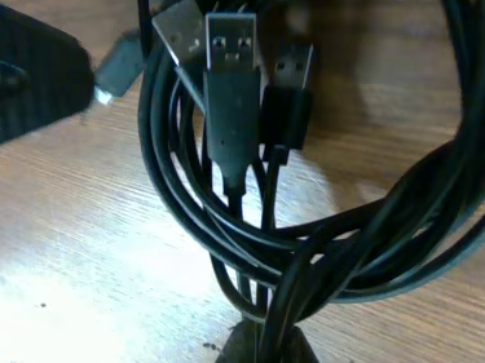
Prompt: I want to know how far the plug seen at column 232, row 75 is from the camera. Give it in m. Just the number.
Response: 0.10

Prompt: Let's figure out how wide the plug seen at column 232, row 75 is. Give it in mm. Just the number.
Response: 13

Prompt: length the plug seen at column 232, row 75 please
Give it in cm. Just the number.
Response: 5

